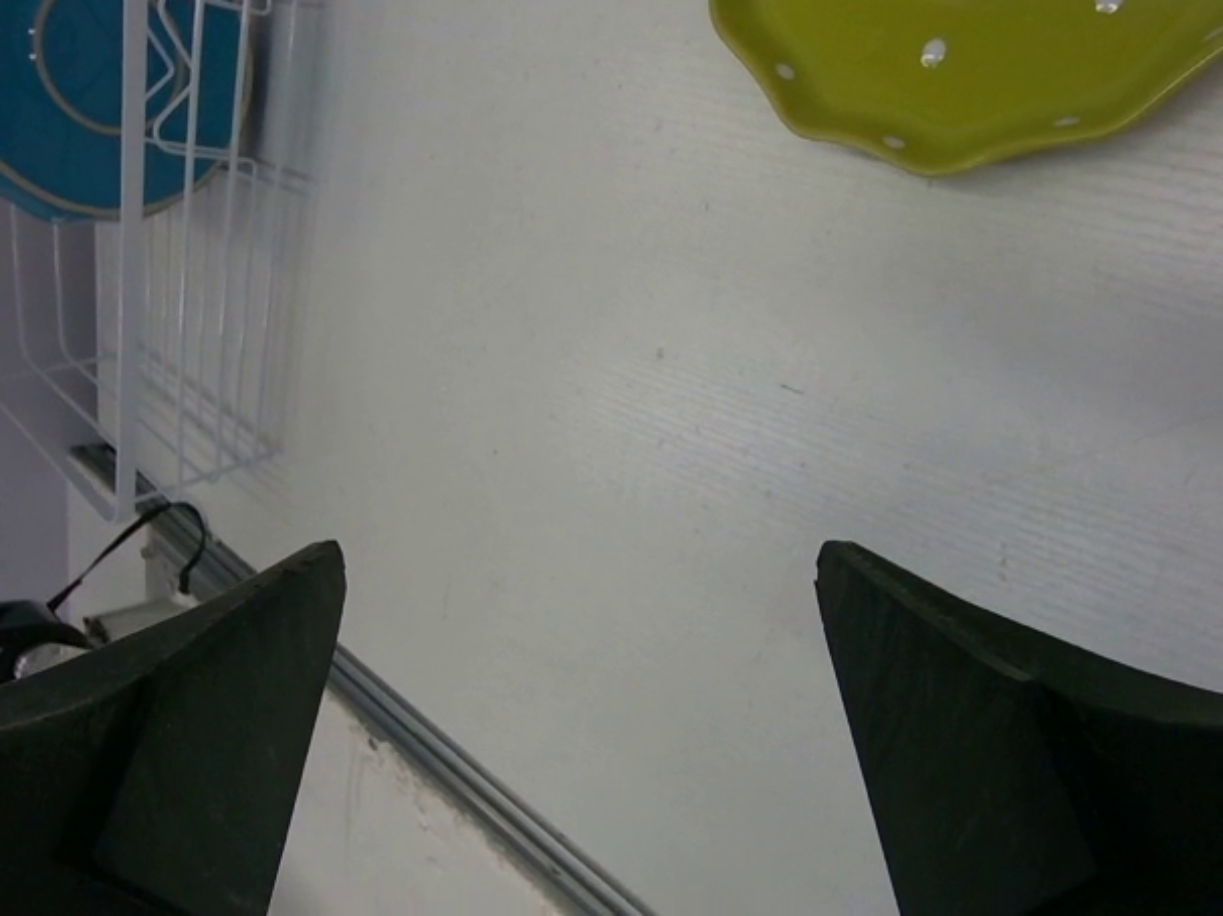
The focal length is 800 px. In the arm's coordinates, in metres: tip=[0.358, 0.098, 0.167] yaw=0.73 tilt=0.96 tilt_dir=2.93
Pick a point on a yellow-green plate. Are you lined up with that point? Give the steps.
Yellow-green plate: at (937, 59)
Spot straight below the gripper: (896, 453)
Error right in the picture ≈ 0.013 m
Error up in the picture ≈ 0.128 m
Picture right, in the arm's axes = (cos(yaw), sin(yaw)) = (cos(0.73), sin(0.73)) = (0.745, 0.667)
Picture up, in the arm's axes = (-sin(yaw), cos(yaw)) = (-0.667, 0.745)
Move = error right × picture right + error up × picture up = 0.013 × (0.745, 0.667) + 0.128 × (-0.667, 0.745) = (-0.076, 0.104) m
Goal = tip + move = (0.358, 0.098) + (-0.076, 0.104) = (0.282, 0.202) m
Length of the move = √((-0.076)² + 0.104²) = 0.129 m
Lined up (within 0.02 m)? 0.129 ≥ 0.02, so no
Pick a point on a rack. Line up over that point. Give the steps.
Rack: at (130, 331)
Spot straight below the gripper: (896, 453)
Error right in the picture ≈ -0.380 m
Error up in the picture ≈ 0.049 m
Picture right, in the arm's axes = (cos(yaw), sin(yaw)) = (cos(0.73), sin(0.73)) = (0.745, 0.667)
Picture up, in the arm's axes = (-sin(yaw), cos(yaw)) = (-0.667, 0.745)
Move = error right × picture right + error up × picture up = -0.380 × (0.745, 0.667) + 0.049 × (-0.667, 0.745) = (-0.316, -0.217) m
Goal = tip + move = (0.358, 0.098) + (-0.316, -0.217) = (0.042, -0.119) m
Length of the move = √((-0.316)² + (-0.217)²) = 0.383 m
Already lined up (within 0.02 m)? 0.383 ≥ 0.02, so no
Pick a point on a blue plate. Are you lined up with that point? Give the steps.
Blue plate: at (27, 29)
Spot straight below the gripper: (896, 453)
Error right in the picture ≈ -0.383 m
Error up in the picture ≈ 0.199 m
Picture right, in the arm's axes = (cos(yaw), sin(yaw)) = (cos(0.73), sin(0.73)) = (0.745, 0.667)
Picture up, in the arm's axes = (-sin(yaw), cos(yaw)) = (-0.667, 0.745)
Move = error right × picture right + error up × picture up = -0.383 × (0.745, 0.667) + 0.199 × (-0.667, 0.745) = (-0.418, -0.107) m
Goal = tip + move = (0.358, 0.098) + (-0.418, -0.107) = (-0.060, -0.009) m
Length of the move = √((-0.418)² + (-0.107)²) = 0.431 m
Lined up (within 0.02 m)? 0.431 ≥ 0.02, so no
